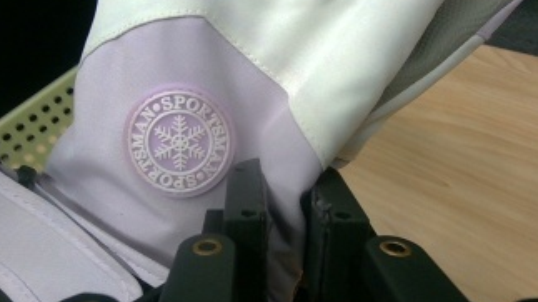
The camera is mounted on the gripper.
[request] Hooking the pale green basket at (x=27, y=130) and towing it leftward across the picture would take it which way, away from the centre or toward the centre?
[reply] Away from the centre
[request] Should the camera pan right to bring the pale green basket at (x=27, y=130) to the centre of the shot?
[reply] No
